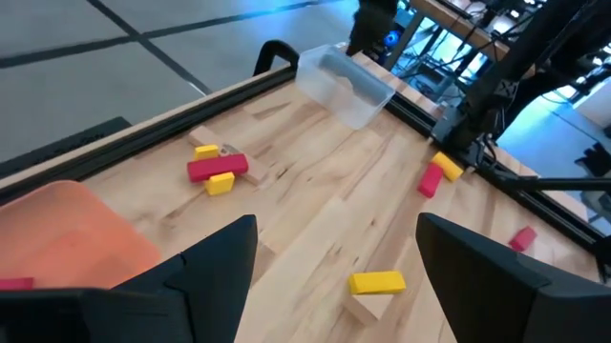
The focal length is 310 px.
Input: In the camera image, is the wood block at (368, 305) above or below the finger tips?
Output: Below.
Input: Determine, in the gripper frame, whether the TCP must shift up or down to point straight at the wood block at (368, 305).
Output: Down.
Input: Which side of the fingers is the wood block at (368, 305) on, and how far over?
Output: 5.7 cm to the right.
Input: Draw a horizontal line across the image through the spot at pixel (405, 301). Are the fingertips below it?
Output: No.
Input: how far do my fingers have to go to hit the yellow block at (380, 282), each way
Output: 8.0 cm to the right, 20.8 cm down, 22.6 cm forward.
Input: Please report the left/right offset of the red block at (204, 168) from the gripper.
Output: 14.4 cm to the left.
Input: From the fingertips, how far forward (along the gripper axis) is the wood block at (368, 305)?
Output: 18.3 cm.
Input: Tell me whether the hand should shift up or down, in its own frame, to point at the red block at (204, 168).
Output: Down.
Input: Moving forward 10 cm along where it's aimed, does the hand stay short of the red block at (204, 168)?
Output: Yes.
